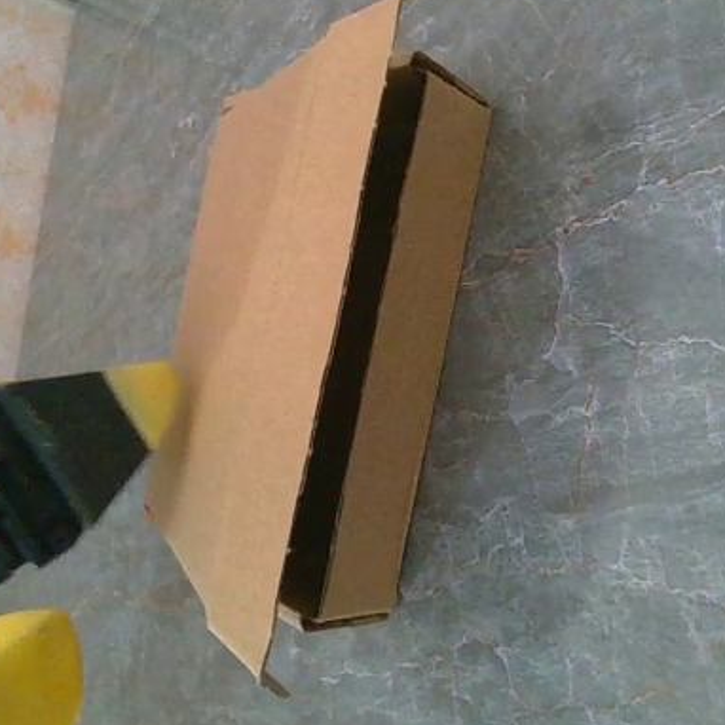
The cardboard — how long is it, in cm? 19.9
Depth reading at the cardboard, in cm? 22.2
